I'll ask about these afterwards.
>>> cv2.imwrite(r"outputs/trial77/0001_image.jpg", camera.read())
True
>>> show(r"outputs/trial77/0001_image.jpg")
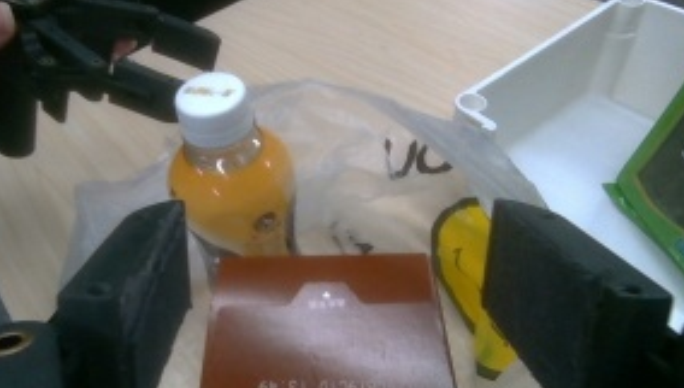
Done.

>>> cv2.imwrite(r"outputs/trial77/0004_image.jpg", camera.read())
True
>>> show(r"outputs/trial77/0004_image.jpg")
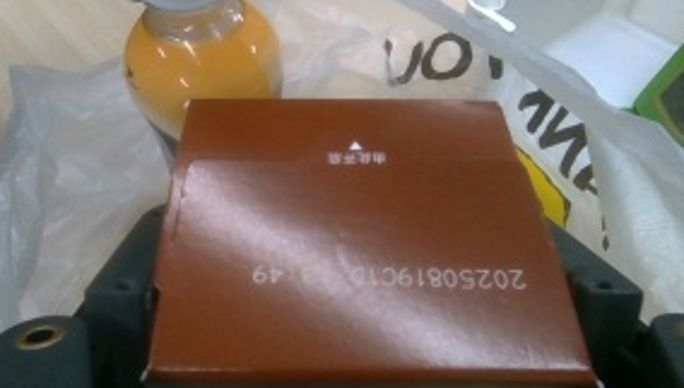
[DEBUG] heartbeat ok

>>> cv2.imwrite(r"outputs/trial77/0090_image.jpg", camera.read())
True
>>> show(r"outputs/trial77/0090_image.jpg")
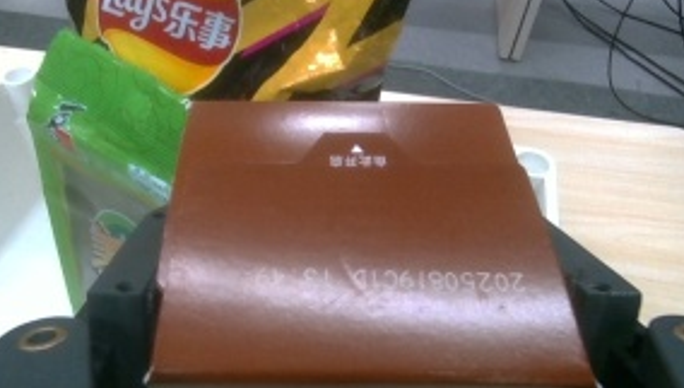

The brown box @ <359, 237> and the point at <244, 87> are 10.4 centimetres apart.
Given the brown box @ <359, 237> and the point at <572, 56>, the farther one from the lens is the point at <572, 56>.
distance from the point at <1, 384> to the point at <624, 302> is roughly 8.3 centimetres
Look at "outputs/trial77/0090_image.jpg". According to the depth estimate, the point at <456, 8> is 182.9 centimetres from the camera.
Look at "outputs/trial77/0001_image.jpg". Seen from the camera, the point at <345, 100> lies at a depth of 33.6 centimetres.
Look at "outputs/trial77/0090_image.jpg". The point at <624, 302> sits 7.8 centimetres from the camera.
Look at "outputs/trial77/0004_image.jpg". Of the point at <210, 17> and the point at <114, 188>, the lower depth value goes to the point at <210, 17>.
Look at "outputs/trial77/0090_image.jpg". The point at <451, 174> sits 8.4 centimetres from the camera.
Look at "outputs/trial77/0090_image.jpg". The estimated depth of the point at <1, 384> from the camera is 5.8 centimetres.
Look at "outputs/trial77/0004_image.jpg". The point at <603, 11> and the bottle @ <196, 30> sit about 34.4 centimetres from each other.
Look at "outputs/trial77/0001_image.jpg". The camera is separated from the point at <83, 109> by 47.0 centimetres.
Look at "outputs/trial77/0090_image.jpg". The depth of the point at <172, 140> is 15.3 centimetres.
